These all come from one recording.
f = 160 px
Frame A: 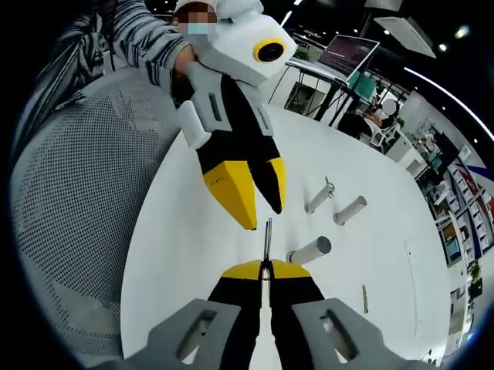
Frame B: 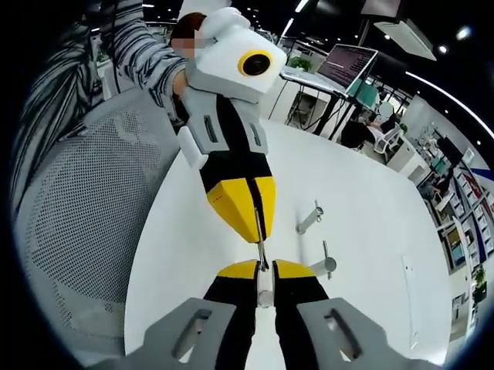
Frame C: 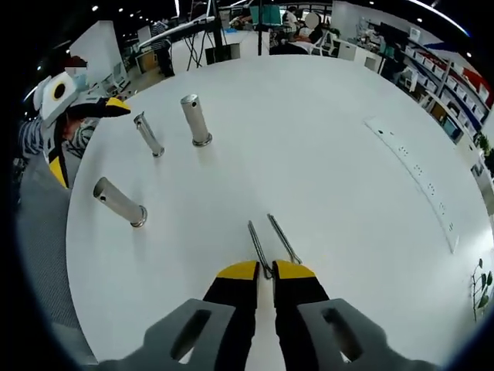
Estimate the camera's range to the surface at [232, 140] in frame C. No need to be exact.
195 mm

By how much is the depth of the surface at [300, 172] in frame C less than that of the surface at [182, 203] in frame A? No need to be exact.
29 mm

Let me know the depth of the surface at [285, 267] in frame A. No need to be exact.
97 mm

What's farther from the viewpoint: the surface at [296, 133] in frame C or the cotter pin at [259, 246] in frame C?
the surface at [296, 133] in frame C

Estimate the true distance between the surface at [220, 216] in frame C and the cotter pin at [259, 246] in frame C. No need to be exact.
44 mm

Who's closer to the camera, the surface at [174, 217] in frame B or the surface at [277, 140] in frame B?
the surface at [174, 217] in frame B

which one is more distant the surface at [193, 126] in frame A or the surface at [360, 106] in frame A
the surface at [360, 106] in frame A

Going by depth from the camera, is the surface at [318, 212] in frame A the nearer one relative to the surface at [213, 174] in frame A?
no

